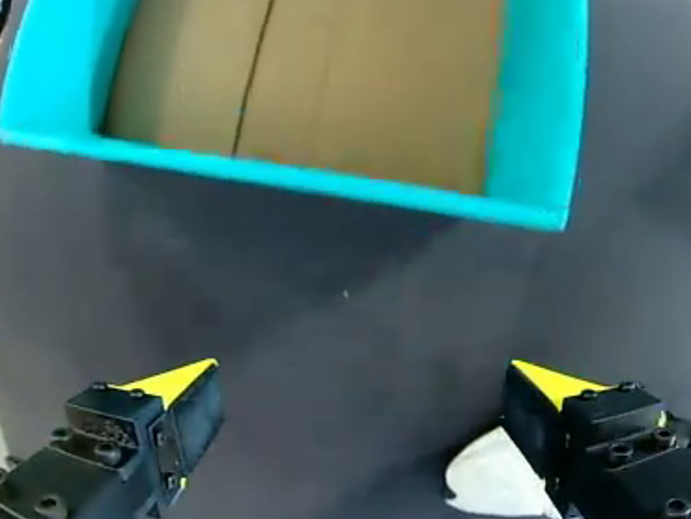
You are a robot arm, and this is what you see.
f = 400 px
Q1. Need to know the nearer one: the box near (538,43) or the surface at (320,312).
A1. the box near (538,43)

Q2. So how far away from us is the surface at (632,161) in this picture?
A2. 31.3cm

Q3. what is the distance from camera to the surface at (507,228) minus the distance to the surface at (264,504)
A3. -6.4cm

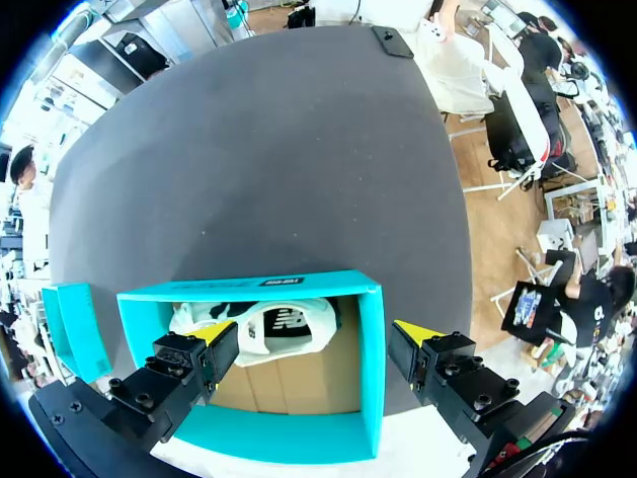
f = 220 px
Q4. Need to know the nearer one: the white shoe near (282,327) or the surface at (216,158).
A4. the white shoe near (282,327)

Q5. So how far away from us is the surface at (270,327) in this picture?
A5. 29.1cm

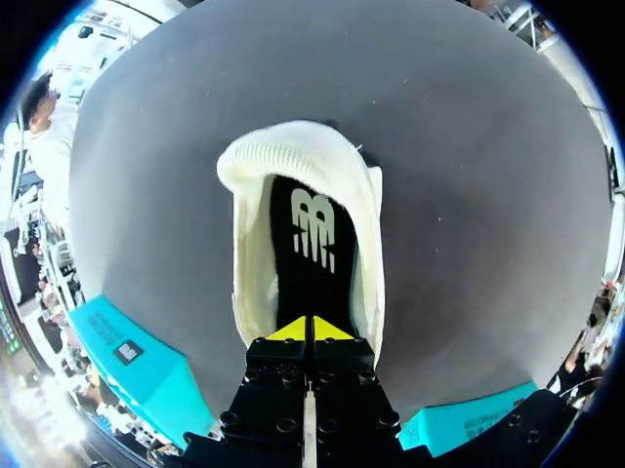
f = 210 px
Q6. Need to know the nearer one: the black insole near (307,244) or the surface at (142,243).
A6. the black insole near (307,244)

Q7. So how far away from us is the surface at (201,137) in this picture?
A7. 18.0cm

